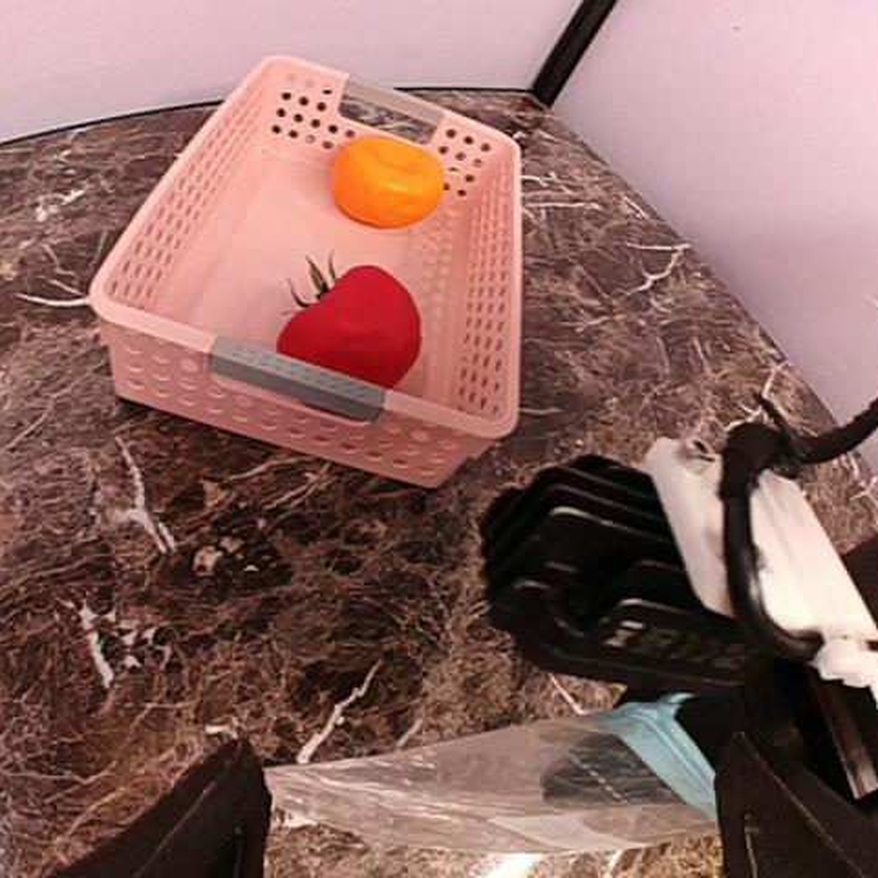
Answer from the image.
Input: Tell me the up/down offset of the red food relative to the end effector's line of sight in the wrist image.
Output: 0.011 meters up
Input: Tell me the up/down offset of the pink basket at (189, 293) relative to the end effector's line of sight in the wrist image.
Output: 0.028 meters up
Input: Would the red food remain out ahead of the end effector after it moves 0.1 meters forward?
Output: Yes
